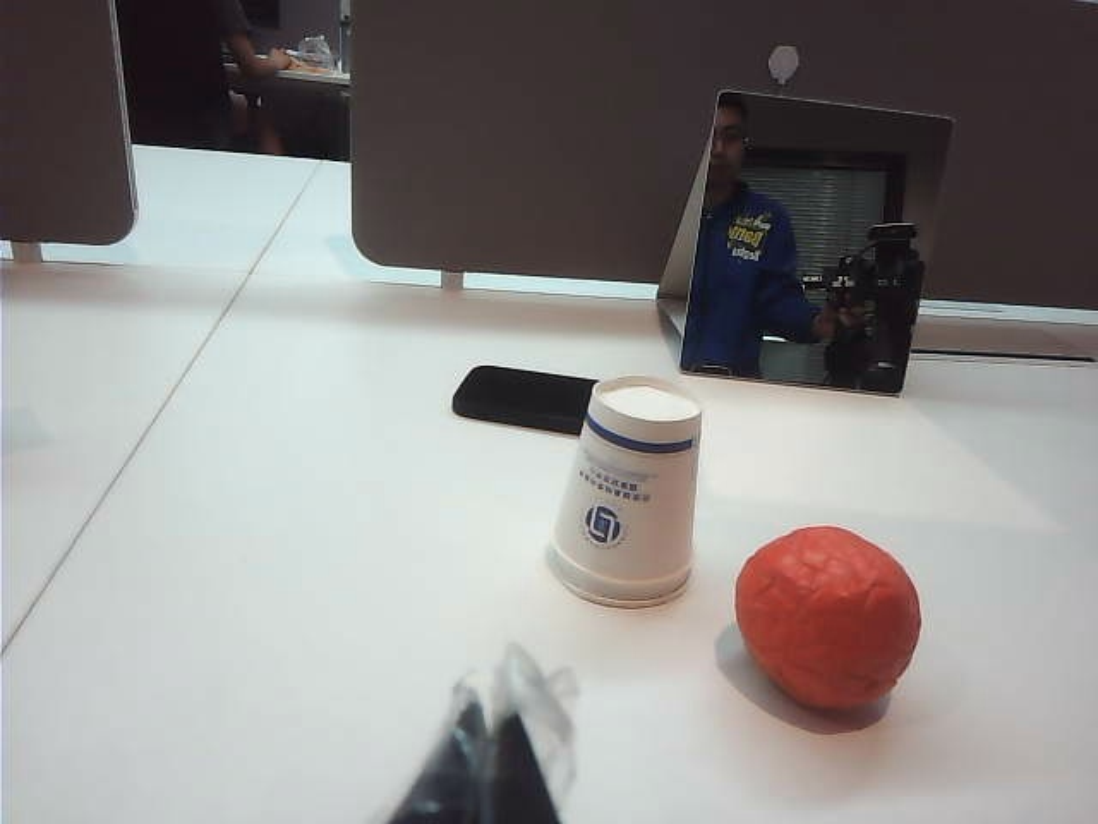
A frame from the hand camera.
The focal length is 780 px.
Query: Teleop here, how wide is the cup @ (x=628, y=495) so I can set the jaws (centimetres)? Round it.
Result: 6
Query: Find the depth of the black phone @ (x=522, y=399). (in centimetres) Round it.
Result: 56
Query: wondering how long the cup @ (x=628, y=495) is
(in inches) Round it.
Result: 5
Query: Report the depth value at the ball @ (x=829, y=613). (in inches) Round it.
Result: 12
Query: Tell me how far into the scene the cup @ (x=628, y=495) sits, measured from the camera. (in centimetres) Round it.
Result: 36
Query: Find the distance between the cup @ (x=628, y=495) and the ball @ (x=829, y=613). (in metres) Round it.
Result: 0.10
